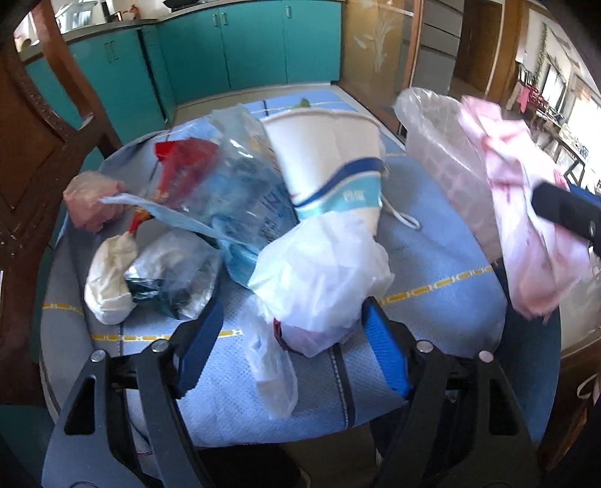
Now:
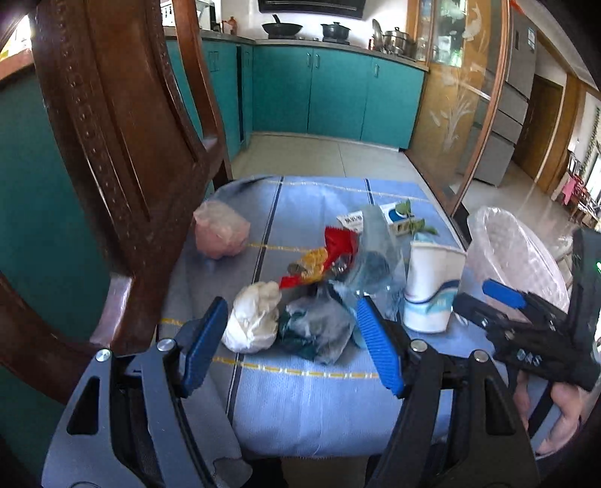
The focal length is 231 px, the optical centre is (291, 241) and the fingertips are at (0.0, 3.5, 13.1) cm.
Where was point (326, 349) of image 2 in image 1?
[185, 298]
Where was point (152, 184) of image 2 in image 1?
[16, 181]
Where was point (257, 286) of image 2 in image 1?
[108, 241]
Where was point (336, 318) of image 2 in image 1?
[184, 254]
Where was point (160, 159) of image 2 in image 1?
[22, 156]
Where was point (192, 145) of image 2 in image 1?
[57, 130]
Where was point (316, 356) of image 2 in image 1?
[177, 310]
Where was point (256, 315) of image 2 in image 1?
[106, 275]
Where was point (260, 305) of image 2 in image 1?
[113, 263]
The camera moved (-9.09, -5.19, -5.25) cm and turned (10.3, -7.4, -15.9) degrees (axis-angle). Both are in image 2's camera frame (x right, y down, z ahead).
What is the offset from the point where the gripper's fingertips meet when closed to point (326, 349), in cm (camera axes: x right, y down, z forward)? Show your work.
Same point in image 1: (185, 298)
Lens distortion: too large to triangulate
Depth by eye ≈ 18.5 cm
Right of the camera ≈ 3.0 cm
Down from the camera ≈ 9.5 cm
Offset = (right, down, depth) - fingertips = (3.0, 9.5, 18.5) - (0.0, 3.5, 13.1) = (3.0, 6.0, 5.4) cm
Would the fingertips close on that exact spot? no
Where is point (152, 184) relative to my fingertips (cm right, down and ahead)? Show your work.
Same point in image 1: (16, 181)
Lens distortion: too large to triangulate
Depth by eye ≈ 17.7 cm
Right of the camera ≈ -12.5 cm
Down from the camera ≈ -5.1 cm
Offset = (right, down, depth) - fingertips = (-12.5, -5.1, 17.7) - (0.0, 3.5, 13.1) = (-12.5, -8.6, 4.6) cm
Would the fingertips close on that exact spot? no
